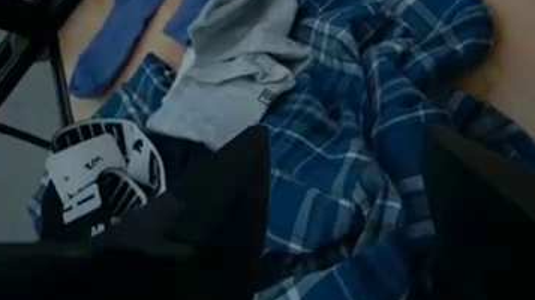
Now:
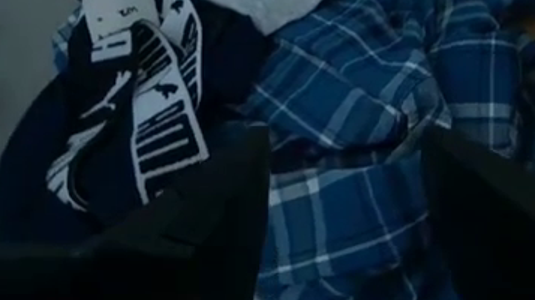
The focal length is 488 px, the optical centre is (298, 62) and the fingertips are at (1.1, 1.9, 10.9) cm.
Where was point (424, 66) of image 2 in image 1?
[363, 153]
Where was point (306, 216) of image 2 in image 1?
out of view
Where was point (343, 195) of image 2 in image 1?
out of view
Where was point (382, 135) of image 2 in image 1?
[345, 228]
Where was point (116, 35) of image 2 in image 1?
[84, 190]
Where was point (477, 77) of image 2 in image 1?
[415, 149]
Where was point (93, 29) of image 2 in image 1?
[62, 190]
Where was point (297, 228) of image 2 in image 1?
out of view
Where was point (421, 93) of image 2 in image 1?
[366, 180]
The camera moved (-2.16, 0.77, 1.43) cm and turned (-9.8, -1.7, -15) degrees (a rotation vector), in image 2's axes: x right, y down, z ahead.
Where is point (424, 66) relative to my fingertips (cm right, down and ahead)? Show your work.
Same point in image 1: (363, 153)
Lens distortion: small
Corrected for the turn = (363, 153) rotated by (9.8, 1.7, 15) degrees = (362, 85)
Shift in x = 362 − 424 = -62 px
Pixels from centre = 362 − 298 = 64 px
Depth = (focal length × move right − pixels from centre × move ahead) ÷ shift = (488 × (-2.16) − 64 × 1.43) ÷ (-62) = (-1054.08 − 91.52) ÷ (-62) = -1145.6 ÷ (-62) = 18.5 cm
Right of the camera = (x − centre x) × depth ÷ focal length = (424 − 298) × 18.5 ÷ 488 = 4.8 cm
Down from the camera = (y − centre y) × depth ÷ focal length = (66 − 62) × 18.5 ÷ 488 = 0.2 cm
Offset = (right, down, depth) − fingertips = (4.8, 0.2, 18.5) − (1.1, 1.9, 10.9) = (3.7, -1.7, 7.6) cm
If I closed now, would that point be between the fingertips? no
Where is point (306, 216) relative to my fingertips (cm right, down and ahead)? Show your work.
Same point in image 1: out of view, so can't triangulate
Depth ≈ 19.2 cm
Right of the camera = (x − centre x) × depth ÷ focal length = (306 − 298) × 19.2 ÷ 488 = 0.3 cm
Down from the camera = (y − centre y) × depth ÷ focal length = (216 − 62) × 19.2 ÷ 488 = 6.1 cm
Offset = (right, down, depth) − fingertips = (0.3, 6.1, 19.2) − (1.1, 1.9, 10.9) = (-0.8, 4.2, 8.3) cm
If I closed now, would that point be between the fingertips? no
